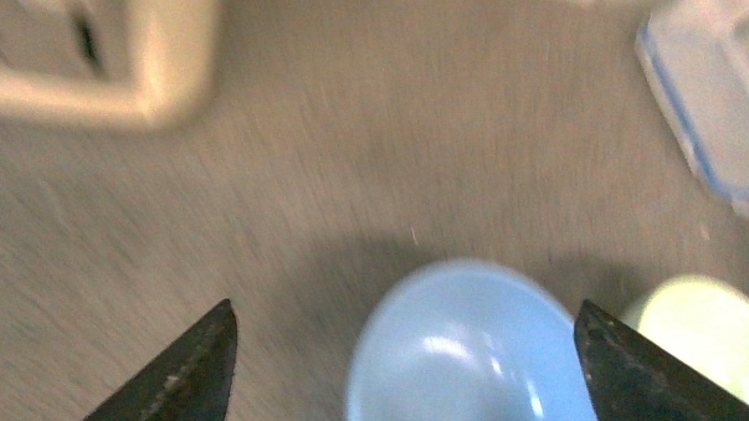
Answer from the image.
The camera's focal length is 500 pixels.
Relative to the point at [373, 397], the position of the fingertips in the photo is higher.
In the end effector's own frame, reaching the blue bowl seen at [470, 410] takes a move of 2.5 inches to the right, 7.4 inches down and 5.0 inches forward.
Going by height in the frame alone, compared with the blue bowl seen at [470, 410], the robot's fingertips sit higher.
